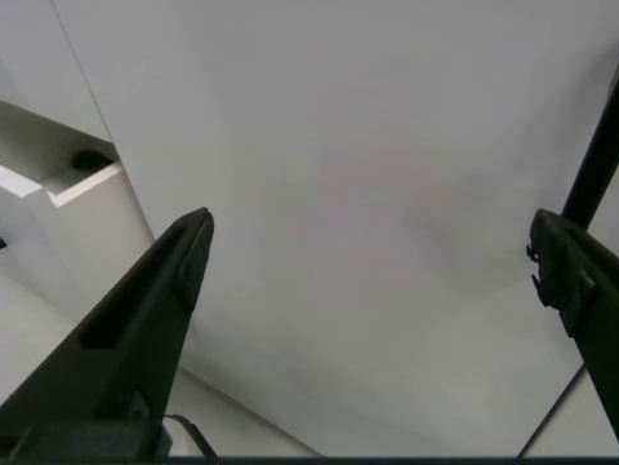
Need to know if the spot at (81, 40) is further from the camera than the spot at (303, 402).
No

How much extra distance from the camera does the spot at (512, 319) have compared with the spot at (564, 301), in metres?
Approx. 0.123 m

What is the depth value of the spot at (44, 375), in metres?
Approx. 0.072 m

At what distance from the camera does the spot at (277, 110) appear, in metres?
Approx. 0.229 m

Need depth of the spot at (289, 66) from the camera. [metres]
Approx. 0.206 m

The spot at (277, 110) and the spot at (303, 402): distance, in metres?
Approx. 0.369 m

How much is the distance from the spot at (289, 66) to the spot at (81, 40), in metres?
Approx. 0.176 m

